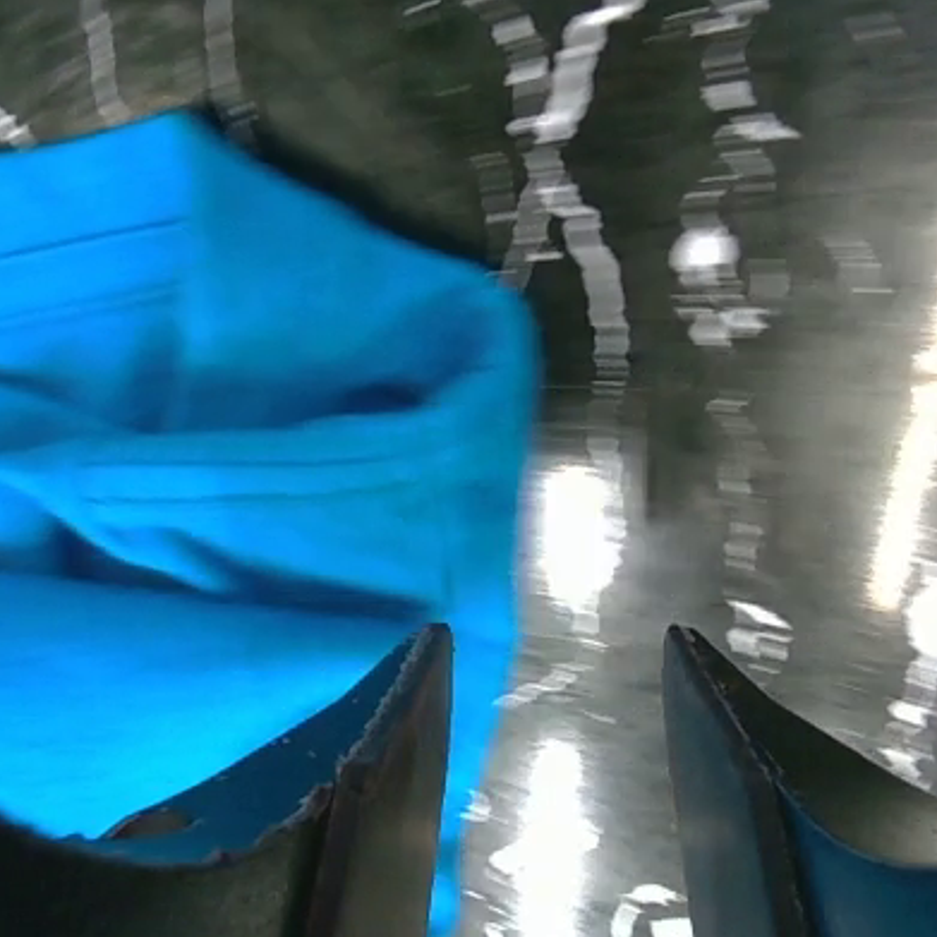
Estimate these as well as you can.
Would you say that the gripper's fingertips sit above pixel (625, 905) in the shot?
Yes.
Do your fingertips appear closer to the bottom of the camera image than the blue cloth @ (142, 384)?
Yes.
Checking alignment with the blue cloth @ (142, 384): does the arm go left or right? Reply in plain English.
Should be left.
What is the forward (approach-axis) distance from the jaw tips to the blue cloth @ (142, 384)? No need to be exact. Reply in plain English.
That'd be 31 millimetres.
